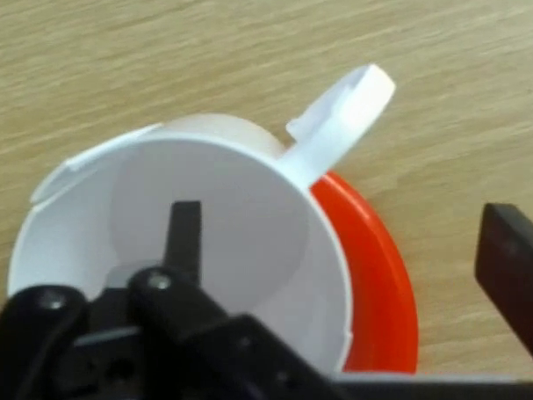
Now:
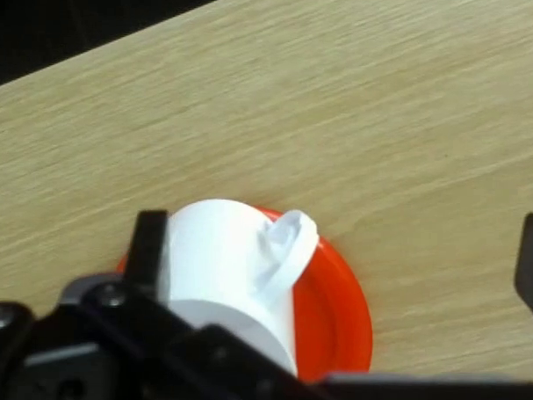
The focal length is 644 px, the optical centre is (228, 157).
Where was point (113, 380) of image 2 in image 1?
on the gripper
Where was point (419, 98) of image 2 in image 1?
[496, 11]
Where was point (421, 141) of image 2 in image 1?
[497, 69]
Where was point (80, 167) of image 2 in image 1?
[30, 75]
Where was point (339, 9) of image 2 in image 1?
out of view
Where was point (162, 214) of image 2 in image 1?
on the gripper
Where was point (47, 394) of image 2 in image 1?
on the gripper
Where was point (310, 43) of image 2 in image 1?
out of view
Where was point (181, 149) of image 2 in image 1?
[172, 59]
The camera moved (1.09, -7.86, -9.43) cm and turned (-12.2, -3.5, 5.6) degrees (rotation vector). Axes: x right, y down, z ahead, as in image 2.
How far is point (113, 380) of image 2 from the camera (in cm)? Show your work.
Same point in image 1: it moves with the camera, so can't triangulate
Depth by eye ≈ 11.4 cm
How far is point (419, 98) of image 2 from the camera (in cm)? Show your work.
Same point in image 1: (496, 11)
Lens distortion: small
With the camera's turn undone = (496, 11) rotated by (12.2, 3.5, -5.6) degrees = (543, -181)
Disparity in y = -181 − 98 = -279 px
Pixels from centre = -181 − 157 = -338 px
Depth = (focal length × move down − pixels from centre × move ahead) ÷ disparity = (644 × (-7.86) − (-338) × (-9.43)) ÷ (-279) = (-5061.84 − 3187.34) ÷ (-279) = -8249.18 ÷ (-279) = 29.6 cm
